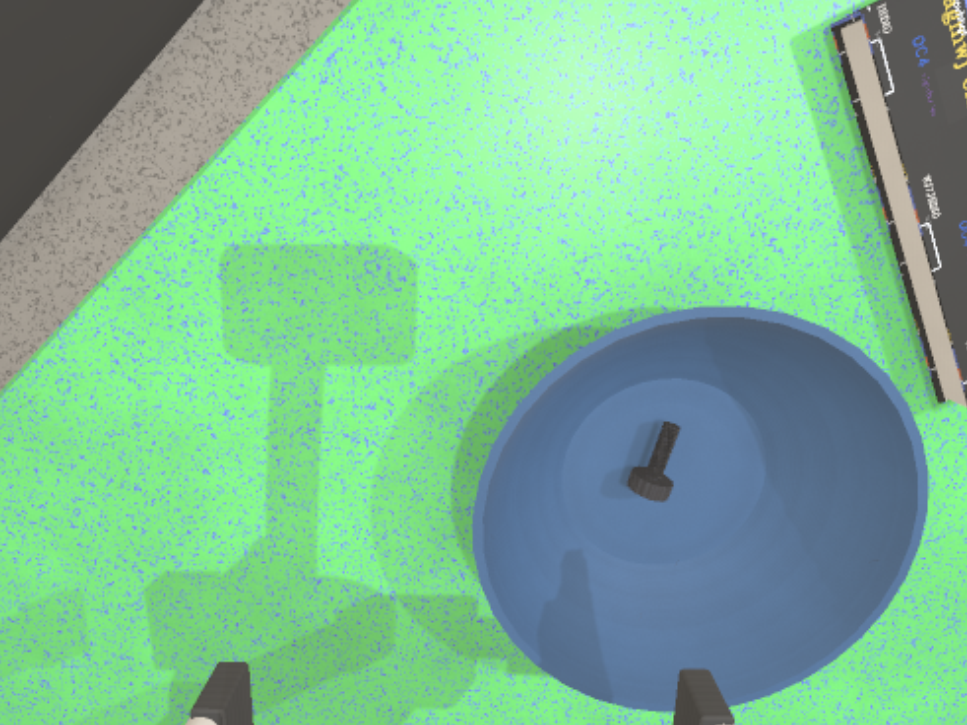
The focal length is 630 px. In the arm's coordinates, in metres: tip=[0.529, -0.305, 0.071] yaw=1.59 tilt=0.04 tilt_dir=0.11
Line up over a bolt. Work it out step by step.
Bolt: at (652, 473)
Going straight down, the gripper lands at: (468, 508)
Offset right in the image ≈ 0.061 m
Offset up in the image ≈ 0.021 m
Image right, in the arm's axes = (cos(yaw), sin(yaw)) = (cos(1.59), sin(1.59)) = (-0.019, 1.000)
Image up, in the arm's axes = (-sin(yaw), cos(yaw)) = (-1.000, -0.019)
Move = offset right × image right + offset up × image up = 0.061 × (-0.019, 1.000) + 0.021 × (-1.000, -0.019) = (-0.022, 0.061) m
New position = tip + move = (0.529, -0.305) + (-0.022, 0.061) = (0.507, -0.244) m
Distance to move = √((-0.022)² + 0.061²) = 0.065 m
Already lined up (within 0.02 m)? 0.065 ≥ 0.02, so no
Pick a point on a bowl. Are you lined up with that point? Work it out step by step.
Bowl: at (737, 525)
Going straight down, the gripper lands at: (468, 508)
Offset right in the image ≈ 0.097 m
Offset up in the image ≈ -0.003 m
Image right, in the arm's axes = (cos(yaw), sin(yaw)) = (cos(1.59), sin(1.59)) = (-0.019, 1.000)
Image up, in the arm's axes = (-sin(yaw), cos(yaw)) = (-1.000, -0.019)
Move = offset right × image right + offset up × image up = 0.097 × (-0.019, 1.000) + (-0.003) × (-1.000, -0.019) = (0.001, 0.097) m
New position = tip + move = (0.529, -0.305) + (0.001, 0.097) = (0.530, -0.208) m
Distance to move = √(0.001² + 0.097²) = 0.097 m
Lined up (within 0.02 m)? 0.097 ≥ 0.02, so no
